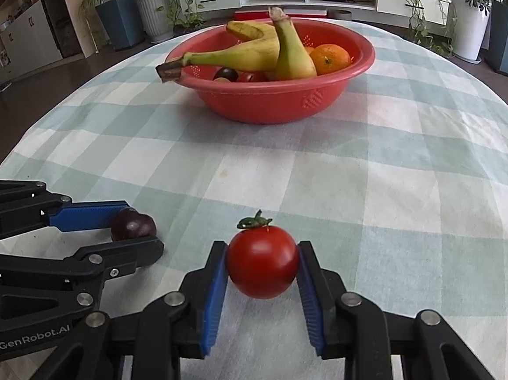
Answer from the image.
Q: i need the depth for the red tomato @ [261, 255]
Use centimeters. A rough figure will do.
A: 10 centimeters.
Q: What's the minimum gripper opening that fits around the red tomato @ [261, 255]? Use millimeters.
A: Roughly 31 millimeters.
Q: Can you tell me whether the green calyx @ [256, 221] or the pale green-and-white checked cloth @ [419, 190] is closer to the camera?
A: The green calyx is closer to the camera.
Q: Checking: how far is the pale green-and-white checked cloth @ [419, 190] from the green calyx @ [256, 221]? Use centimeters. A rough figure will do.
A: Best guess: 12 centimeters.
